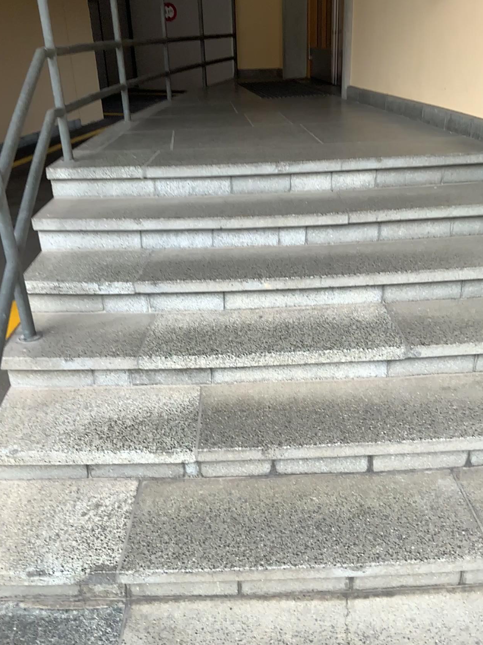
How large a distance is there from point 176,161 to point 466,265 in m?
1.38

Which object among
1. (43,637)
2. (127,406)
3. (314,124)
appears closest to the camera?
(43,637)

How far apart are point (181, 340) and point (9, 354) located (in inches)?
23.4

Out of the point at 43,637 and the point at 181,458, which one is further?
the point at 181,458

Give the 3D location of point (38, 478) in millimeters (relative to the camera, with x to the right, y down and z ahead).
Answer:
(-634, 486, 1909)

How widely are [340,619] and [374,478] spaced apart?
0.44m

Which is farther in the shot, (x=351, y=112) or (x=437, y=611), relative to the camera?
(x=351, y=112)

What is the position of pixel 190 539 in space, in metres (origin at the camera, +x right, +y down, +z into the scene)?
(-0.14, 0.59, 1.68)

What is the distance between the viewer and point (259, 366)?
2.11 m

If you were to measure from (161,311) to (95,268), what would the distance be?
36cm

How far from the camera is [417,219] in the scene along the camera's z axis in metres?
2.58

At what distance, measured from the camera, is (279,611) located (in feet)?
5.29

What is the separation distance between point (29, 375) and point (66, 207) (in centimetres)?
82

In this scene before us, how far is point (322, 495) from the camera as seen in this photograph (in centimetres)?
181

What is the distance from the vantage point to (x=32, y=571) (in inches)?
63.6

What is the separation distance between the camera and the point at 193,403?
2.01 m

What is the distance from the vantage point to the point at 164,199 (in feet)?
8.83

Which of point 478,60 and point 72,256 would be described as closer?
point 72,256

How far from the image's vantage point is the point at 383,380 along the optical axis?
2089 millimetres

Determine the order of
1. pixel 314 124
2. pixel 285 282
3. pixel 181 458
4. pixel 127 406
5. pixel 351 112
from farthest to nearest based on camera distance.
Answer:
pixel 351 112 → pixel 314 124 → pixel 285 282 → pixel 127 406 → pixel 181 458

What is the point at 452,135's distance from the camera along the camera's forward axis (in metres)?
3.17

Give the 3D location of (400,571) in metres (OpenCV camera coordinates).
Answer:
(0.42, 0.66, 1.60)

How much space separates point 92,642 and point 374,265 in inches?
63.5
